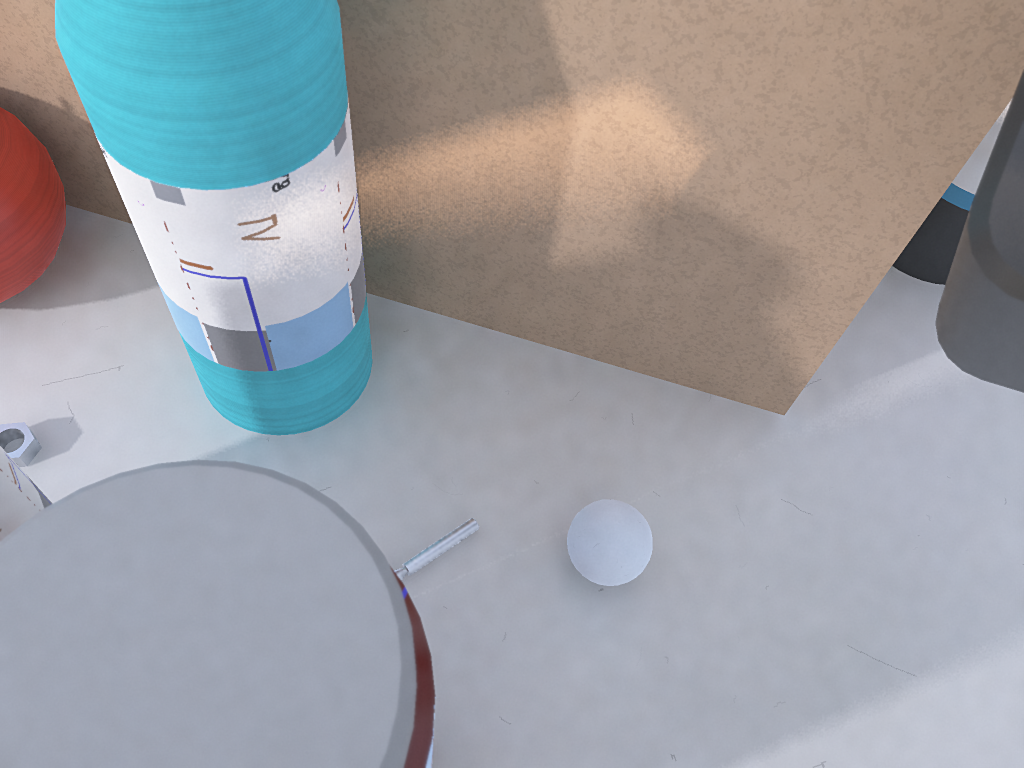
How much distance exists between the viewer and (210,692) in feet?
0.38

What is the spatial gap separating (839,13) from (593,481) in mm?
160

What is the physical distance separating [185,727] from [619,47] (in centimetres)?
17.3

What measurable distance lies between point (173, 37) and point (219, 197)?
3.8cm

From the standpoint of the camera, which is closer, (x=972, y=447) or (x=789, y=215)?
(x=789, y=215)

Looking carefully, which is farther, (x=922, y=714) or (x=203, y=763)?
(x=922, y=714)

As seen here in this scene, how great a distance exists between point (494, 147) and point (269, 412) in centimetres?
11.1

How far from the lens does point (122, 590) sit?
0.397 ft

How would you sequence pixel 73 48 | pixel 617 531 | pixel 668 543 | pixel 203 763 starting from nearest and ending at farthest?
pixel 203 763 < pixel 73 48 < pixel 617 531 < pixel 668 543

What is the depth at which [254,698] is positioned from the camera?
115mm

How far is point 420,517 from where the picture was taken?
276 mm

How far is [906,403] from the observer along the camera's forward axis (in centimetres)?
31.6

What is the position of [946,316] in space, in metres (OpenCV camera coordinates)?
(0.077, -0.012, 0.149)

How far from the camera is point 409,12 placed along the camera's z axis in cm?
21.6

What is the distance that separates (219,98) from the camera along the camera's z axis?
0.17 meters

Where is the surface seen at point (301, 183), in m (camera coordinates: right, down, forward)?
(-0.050, -0.047, 0.200)

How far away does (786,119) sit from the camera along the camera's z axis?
210mm
